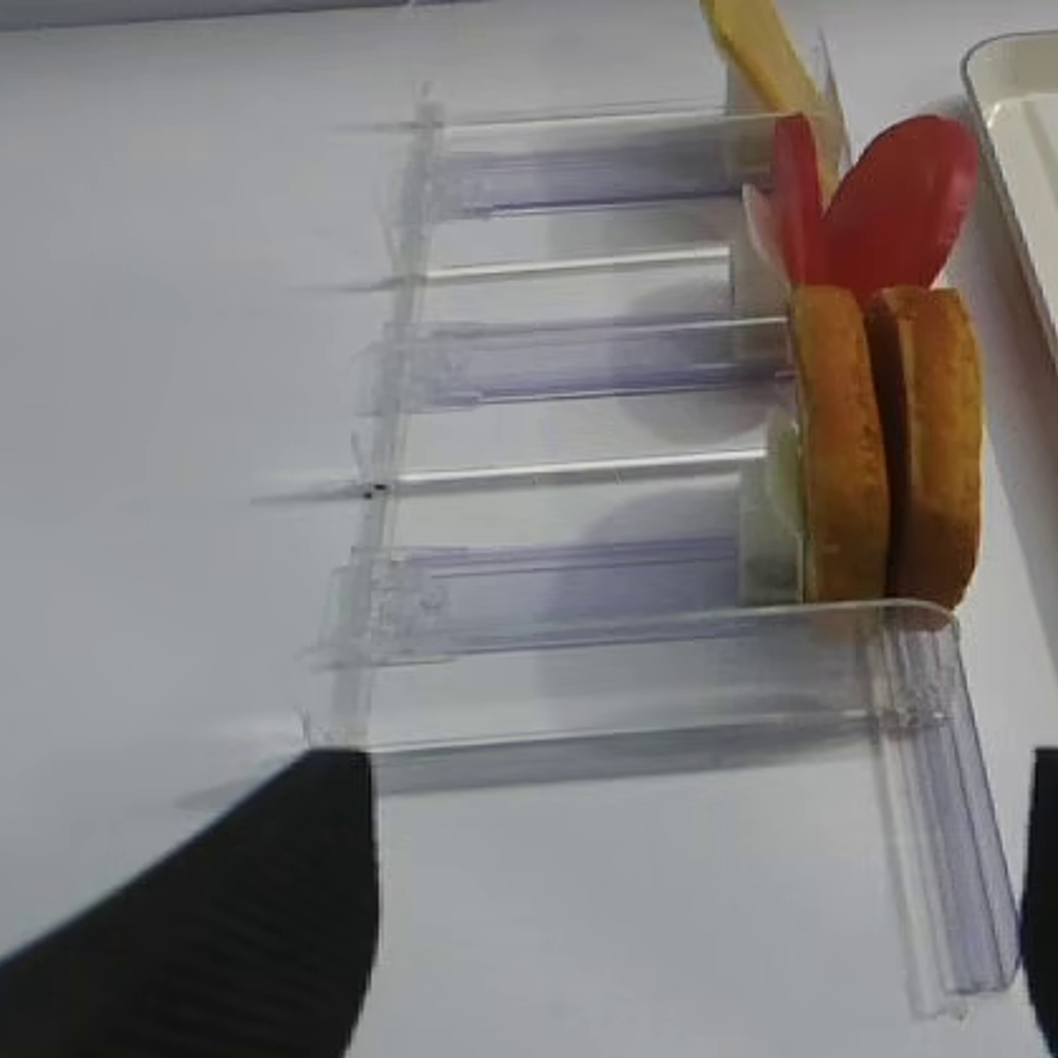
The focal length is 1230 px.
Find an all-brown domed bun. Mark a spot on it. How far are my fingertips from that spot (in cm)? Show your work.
Where the fingertips would meet: pixel (708, 833), depth ~ 12.1 cm
All-brown domed bun: pixel (922, 334), depth ~ 31.1 cm
Forward = object depth - fingertip depth = 31.1 - 12.1 = 19.0 cm
Right of the fingertips ~ 5.6 cm
Down from the fingertips ~ -8.2 cm
Total distance = sqrt(forward**2 + right**2 + down**2) = sqrt(19.0**2 + 5.6**2 + (-8.2)**2) = 21.4 cm
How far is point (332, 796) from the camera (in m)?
0.105
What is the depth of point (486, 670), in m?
0.376
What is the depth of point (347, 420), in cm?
44.4
